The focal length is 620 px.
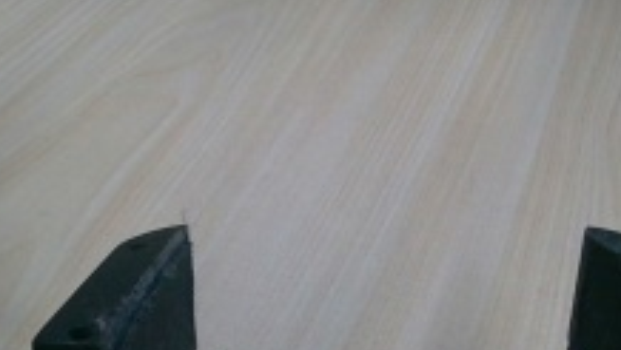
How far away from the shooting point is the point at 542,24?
9.85 inches

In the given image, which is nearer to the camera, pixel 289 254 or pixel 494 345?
pixel 494 345

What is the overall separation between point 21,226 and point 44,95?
6.3 centimetres

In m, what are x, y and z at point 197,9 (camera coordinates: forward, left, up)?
(0.269, 0.047, 0.069)

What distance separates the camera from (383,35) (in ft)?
0.820

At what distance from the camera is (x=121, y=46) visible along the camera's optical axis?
253 millimetres

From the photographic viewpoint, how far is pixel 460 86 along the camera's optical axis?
0.742 ft

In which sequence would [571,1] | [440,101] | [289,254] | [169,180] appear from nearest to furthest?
[289,254] → [169,180] → [440,101] → [571,1]

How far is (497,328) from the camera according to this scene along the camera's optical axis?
0.518ft

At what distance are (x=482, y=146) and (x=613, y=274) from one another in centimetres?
11.9

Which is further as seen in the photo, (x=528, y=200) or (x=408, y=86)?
(x=408, y=86)

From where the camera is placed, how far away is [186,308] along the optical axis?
93 millimetres

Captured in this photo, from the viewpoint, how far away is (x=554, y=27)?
0.816 ft

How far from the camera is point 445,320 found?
161 millimetres

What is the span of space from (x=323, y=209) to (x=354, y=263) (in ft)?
0.074

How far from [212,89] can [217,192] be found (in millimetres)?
51

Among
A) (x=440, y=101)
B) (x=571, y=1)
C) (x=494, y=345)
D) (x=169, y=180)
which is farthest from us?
(x=571, y=1)

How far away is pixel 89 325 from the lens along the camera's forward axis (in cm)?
6.9

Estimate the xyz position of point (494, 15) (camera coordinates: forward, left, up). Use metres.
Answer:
(0.256, -0.075, 0.064)

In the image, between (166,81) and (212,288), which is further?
(166,81)

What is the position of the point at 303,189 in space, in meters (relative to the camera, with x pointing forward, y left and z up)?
(0.196, 0.002, -0.005)

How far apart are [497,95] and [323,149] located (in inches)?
2.64

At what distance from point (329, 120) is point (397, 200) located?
0.139 feet
